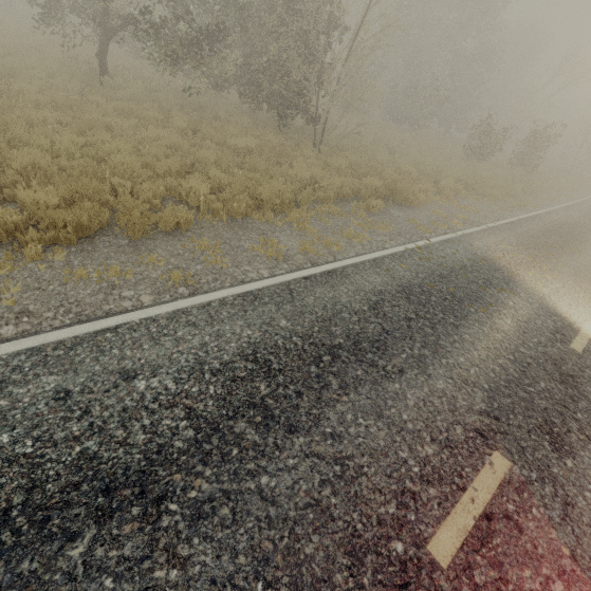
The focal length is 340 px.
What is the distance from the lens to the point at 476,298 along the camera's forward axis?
257 inches

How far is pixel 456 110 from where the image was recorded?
3046cm

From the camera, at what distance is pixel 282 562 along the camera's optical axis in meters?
2.40

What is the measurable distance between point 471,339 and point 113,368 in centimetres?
493

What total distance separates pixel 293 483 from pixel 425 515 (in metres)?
1.16

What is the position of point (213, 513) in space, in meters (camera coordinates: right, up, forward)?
(-0.62, -1.61, 2.53)

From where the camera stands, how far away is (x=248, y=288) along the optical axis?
507cm

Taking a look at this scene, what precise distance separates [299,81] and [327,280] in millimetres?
12343

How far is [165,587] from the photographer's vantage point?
214cm

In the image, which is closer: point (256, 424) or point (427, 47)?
point (256, 424)

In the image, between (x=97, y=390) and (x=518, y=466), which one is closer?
(x=97, y=390)

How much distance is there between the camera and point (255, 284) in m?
5.19

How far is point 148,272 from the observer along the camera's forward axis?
5004 millimetres

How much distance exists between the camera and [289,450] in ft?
10.1

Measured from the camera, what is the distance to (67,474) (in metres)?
2.49

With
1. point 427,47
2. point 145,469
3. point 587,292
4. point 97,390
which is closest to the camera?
point 145,469

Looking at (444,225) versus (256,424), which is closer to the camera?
(256,424)

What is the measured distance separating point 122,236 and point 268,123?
12.2 metres

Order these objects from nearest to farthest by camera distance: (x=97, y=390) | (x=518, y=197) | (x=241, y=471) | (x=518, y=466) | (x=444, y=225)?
(x=241, y=471) → (x=97, y=390) → (x=518, y=466) → (x=444, y=225) → (x=518, y=197)

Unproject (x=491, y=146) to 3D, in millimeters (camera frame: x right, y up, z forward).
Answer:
(13003, 9957, 22712)

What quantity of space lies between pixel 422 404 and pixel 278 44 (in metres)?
15.0

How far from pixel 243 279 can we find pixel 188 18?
58.0 ft

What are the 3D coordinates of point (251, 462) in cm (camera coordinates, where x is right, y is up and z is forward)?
(-38, -142, 291)
